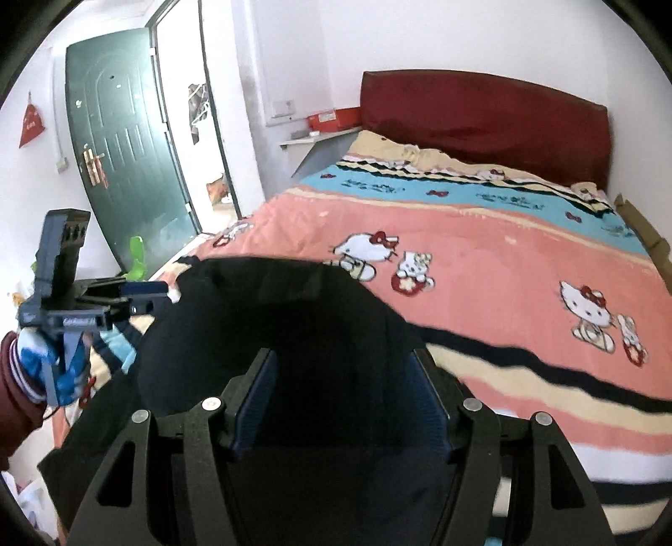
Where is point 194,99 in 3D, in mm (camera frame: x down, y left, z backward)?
(-2102, 1646, -1992)

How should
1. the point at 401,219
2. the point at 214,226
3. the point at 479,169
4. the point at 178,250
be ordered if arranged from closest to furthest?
the point at 401,219 < the point at 479,169 < the point at 178,250 < the point at 214,226

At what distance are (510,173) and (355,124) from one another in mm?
921

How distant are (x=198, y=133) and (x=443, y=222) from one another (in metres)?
2.946

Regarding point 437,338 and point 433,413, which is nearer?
point 433,413

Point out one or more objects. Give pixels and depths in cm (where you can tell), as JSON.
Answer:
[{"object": "green door", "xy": [122, 168]}, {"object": "small shelf", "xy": [320, 136], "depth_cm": 117.8}]

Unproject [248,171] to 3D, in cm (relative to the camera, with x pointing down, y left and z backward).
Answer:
(-61.0, 49.3, -122.2)

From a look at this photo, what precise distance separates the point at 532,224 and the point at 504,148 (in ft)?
2.147

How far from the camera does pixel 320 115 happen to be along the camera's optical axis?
125.6 cm

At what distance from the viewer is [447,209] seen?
72.6cm

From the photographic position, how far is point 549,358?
0.302 m

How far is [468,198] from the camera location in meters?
0.790

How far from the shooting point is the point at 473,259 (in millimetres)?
519

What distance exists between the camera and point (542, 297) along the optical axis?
0.407 m

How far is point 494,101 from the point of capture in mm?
871

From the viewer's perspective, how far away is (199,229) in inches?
78.23

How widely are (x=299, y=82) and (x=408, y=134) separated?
70.4 centimetres

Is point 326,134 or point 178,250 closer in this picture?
point 326,134
